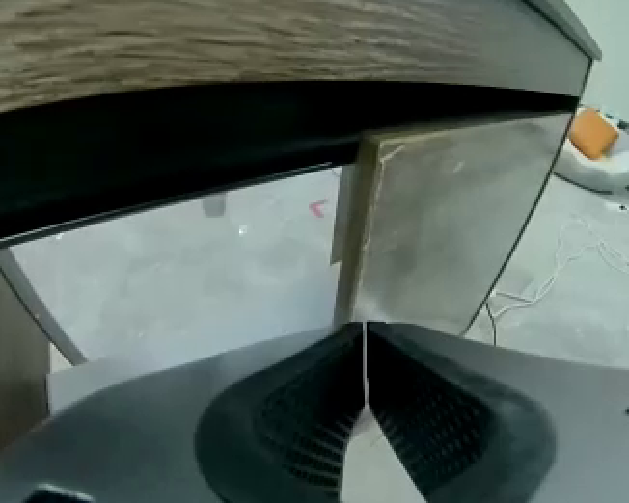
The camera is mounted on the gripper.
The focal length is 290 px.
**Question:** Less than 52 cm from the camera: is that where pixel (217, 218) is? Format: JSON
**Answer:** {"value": false}

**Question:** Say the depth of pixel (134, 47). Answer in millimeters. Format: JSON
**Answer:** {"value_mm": 62}

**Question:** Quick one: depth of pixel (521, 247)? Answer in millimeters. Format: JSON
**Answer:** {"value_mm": 1110}

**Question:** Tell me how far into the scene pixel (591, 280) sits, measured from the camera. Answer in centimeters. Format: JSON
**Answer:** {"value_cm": 93.9}

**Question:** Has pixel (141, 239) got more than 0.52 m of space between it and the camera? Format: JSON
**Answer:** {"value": true}

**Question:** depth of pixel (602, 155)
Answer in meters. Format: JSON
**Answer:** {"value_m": 1.514}

